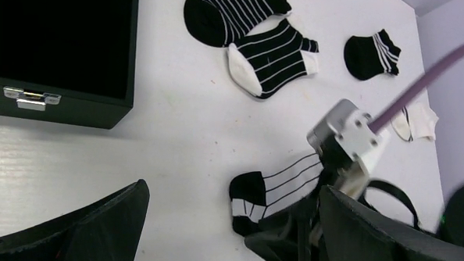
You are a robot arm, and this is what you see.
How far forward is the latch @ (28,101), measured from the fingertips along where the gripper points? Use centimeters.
7.8 cm
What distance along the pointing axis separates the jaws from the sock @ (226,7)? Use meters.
0.320 m
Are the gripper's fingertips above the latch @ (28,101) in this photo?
no
